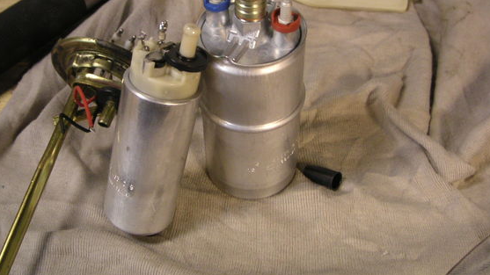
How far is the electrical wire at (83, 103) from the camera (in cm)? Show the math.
Endpoints: (73, 87), (93, 127)
True span ~ 3.1 cm
Apparent span = sqrt((93 - 73)**2 + (127 - 87)**2) = 45 px
Focal length ~ 620 px
Distance = focal length * true span / apparent span = 620 * 3.1 / 45 = 42.7 cm
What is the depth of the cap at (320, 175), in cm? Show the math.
Endpoints: (297, 166), (342, 182)
True span ~ 3.1 cm
Apparent span = sqrt((342 - 297)**2 + (182 - 166)**2) = 48 px
Distance = focal length * true span / apparent span = 620 * 3.1 / 48 = 40.0 cm
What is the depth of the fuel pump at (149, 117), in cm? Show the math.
Endpoints: (186, 24), (147, 235)
True span ~ 12.1 cm
Apparent span = sqrt((186 - 147)**2 + (235 - 24)**2) = 215 px
Distance = focal length * true span / apparent span = 620 * 12.1 / 215 = 34.9 cm
